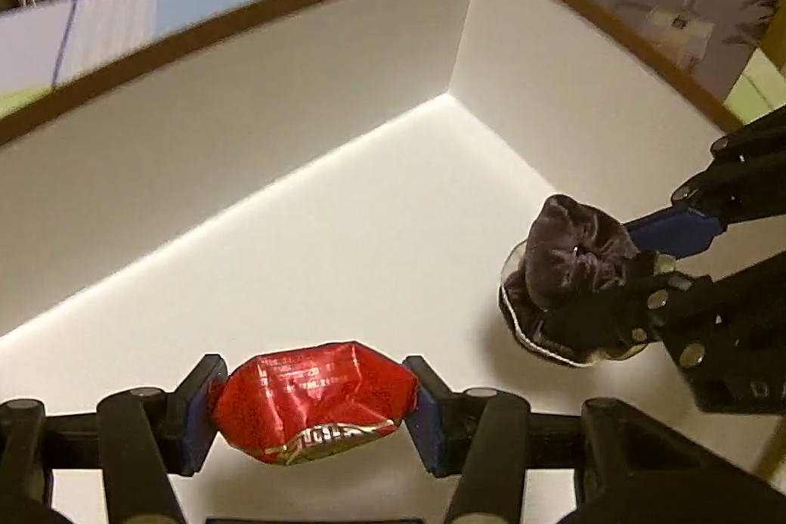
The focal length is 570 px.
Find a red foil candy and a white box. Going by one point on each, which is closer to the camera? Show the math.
Red foil candy: pixel (312, 415), depth: about 12.8 cm
White box: pixel (252, 90), depth: about 24.2 cm
Compare the depths: 12.8 < 24.2
Closer: red foil candy
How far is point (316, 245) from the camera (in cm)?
28.5
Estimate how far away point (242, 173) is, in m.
0.280
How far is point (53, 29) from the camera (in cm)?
39.1
